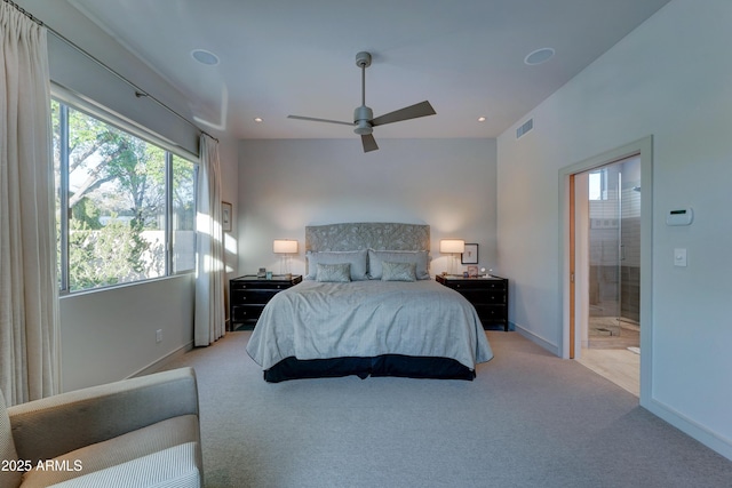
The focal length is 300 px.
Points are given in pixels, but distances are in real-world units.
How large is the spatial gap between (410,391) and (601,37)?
3470 millimetres

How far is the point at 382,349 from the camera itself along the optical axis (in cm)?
293

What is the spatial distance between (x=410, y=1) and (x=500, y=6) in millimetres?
651

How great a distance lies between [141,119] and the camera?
2.88 m

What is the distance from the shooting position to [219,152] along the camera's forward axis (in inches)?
173

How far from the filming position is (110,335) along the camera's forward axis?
2.57 meters

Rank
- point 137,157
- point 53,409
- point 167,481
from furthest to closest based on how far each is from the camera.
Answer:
point 137,157 > point 53,409 > point 167,481

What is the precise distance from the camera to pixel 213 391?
2727 millimetres

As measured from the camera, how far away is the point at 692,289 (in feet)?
6.89

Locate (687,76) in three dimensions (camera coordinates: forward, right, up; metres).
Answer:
(2.12, 2.26, 1.18)

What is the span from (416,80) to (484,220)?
277 cm

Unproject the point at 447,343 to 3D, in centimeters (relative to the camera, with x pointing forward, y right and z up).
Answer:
(292, 79, -96)

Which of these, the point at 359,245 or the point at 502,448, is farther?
the point at 359,245

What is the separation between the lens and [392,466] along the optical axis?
5.92 feet

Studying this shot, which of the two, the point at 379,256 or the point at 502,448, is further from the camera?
the point at 379,256

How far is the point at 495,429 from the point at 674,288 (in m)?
1.67

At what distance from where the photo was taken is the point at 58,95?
212 cm

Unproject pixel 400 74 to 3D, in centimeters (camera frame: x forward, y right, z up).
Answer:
(305, 35, 171)

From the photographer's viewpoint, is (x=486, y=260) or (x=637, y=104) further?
(x=486, y=260)

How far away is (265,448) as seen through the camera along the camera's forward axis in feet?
6.49

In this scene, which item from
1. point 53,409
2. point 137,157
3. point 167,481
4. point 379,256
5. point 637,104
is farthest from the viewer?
point 379,256

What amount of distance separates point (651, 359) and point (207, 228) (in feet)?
15.5

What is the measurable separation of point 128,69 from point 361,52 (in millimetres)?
2120
